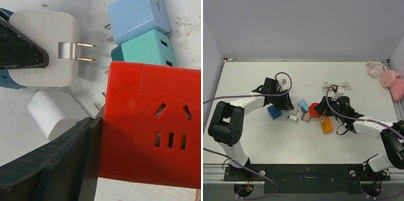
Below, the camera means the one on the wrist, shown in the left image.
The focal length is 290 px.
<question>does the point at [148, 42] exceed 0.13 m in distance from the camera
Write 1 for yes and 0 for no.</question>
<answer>1</answer>
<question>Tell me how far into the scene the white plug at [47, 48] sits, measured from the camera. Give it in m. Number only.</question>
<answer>0.261</answer>
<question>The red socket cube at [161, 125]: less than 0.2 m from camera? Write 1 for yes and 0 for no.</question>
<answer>1</answer>
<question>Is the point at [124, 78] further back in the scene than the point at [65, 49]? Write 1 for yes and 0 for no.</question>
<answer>0</answer>
